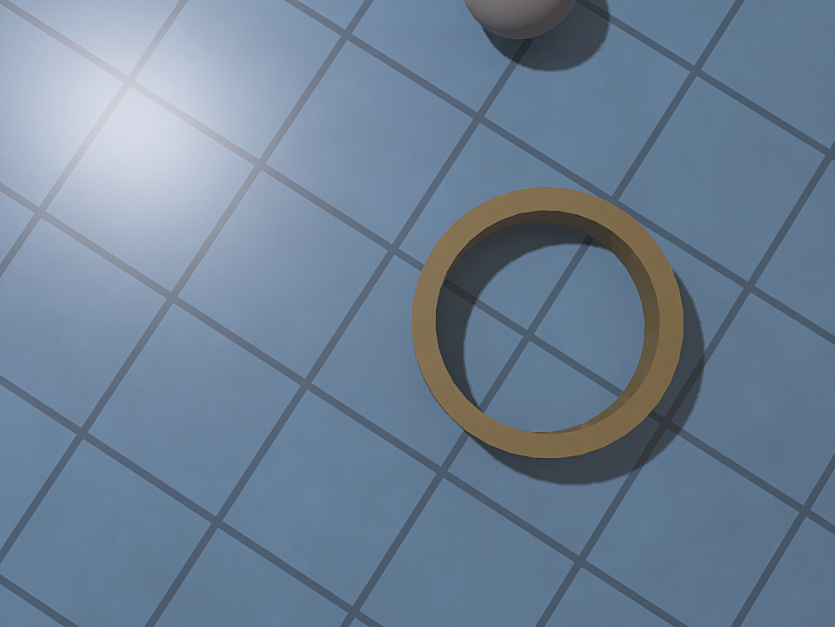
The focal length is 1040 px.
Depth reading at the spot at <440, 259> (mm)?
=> 355 mm
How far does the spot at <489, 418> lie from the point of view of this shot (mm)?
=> 351 mm
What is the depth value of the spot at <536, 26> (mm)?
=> 359 mm
